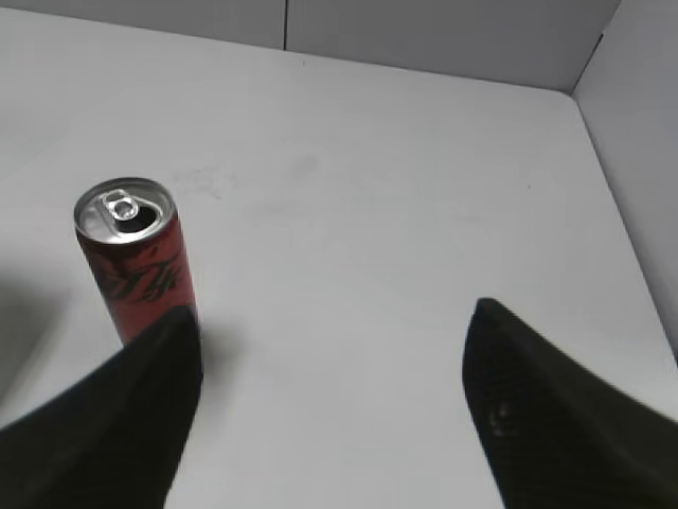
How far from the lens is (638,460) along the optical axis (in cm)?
6.4

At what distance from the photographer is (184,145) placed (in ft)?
1.75

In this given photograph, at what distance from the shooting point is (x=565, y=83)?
68.6cm

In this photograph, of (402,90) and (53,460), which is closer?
(53,460)

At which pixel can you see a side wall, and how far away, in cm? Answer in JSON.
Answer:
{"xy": [646, 127], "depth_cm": 52.3}

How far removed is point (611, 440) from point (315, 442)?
0.966ft

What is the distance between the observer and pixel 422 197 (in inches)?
20.10

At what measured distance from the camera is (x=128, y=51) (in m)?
0.65

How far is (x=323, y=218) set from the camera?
47.9 cm

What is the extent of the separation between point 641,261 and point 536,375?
0.47 m

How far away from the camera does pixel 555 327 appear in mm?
417

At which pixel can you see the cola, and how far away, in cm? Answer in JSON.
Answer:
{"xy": [139, 260], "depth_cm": 27.7}

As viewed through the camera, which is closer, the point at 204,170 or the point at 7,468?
the point at 7,468

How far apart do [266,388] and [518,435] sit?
0.941ft

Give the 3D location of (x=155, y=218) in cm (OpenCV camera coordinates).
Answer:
(-10.0, -0.9, 28.2)

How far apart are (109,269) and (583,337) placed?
1.136 ft

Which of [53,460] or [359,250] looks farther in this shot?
[359,250]

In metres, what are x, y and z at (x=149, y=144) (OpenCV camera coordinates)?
(-0.195, -0.092, 0.531)

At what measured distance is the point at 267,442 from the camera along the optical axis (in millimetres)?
336
